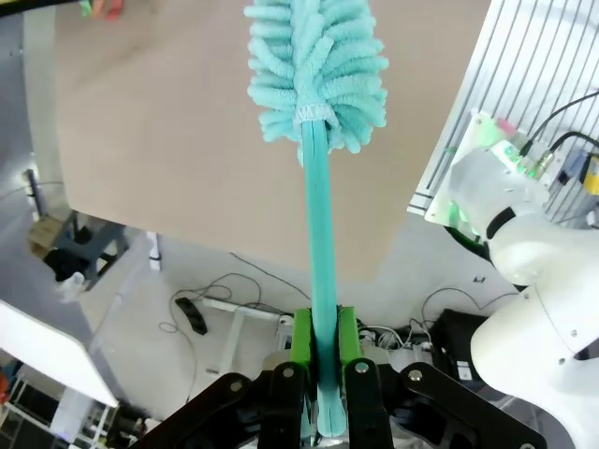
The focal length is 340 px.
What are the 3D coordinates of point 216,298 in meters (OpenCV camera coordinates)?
(-0.535, 0.421, 2.020)

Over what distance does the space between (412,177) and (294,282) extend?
4.779 feet

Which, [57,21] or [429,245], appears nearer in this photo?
[57,21]

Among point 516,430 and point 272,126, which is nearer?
point 516,430

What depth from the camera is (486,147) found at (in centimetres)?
54.0

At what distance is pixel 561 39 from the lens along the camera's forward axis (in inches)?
15.93

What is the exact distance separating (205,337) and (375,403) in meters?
2.451

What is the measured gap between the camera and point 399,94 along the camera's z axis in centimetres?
39.4

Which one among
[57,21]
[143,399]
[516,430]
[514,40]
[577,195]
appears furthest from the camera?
[143,399]

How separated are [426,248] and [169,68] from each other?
1457 mm

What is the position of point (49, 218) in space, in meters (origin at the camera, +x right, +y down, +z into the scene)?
(-1.687, -0.080, 1.808)

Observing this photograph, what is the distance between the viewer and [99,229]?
156.5 cm

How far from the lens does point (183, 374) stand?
2.782 metres

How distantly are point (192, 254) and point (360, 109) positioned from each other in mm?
1817

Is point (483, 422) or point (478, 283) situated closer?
point (483, 422)

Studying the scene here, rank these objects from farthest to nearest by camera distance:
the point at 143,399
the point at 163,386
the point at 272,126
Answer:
the point at 143,399 → the point at 163,386 → the point at 272,126

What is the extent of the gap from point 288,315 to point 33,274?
2.189m

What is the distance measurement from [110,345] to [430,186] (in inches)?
123.75

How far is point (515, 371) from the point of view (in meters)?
0.317

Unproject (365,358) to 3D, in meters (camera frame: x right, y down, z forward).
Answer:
(0.021, 0.043, 0.108)

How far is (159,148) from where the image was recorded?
0.470 metres

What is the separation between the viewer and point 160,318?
2257 millimetres

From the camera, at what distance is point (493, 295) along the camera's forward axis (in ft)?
5.726
